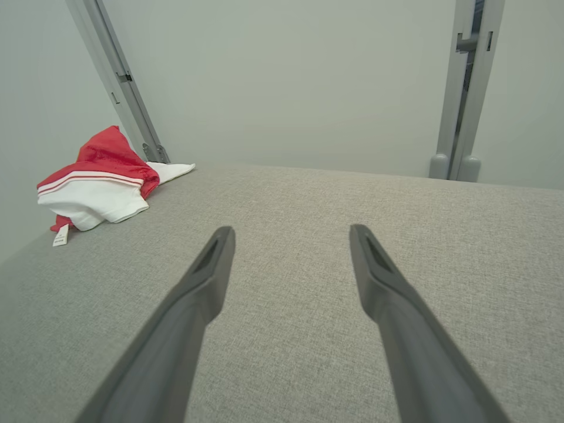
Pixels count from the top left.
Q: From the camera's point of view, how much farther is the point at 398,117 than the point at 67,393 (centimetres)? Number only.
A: 47.0
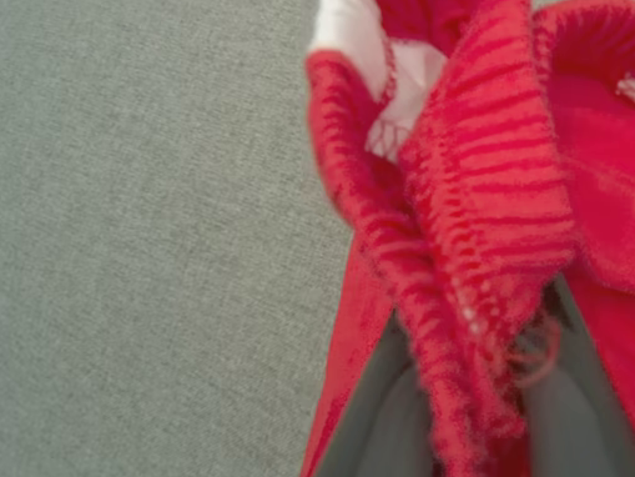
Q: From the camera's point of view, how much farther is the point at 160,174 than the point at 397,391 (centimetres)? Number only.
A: 17.1
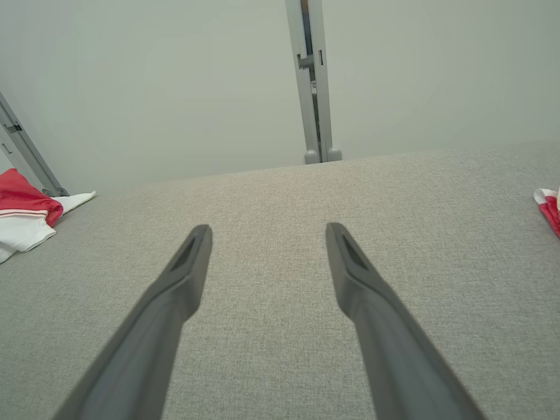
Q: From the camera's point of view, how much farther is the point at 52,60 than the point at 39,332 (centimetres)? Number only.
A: 49.6
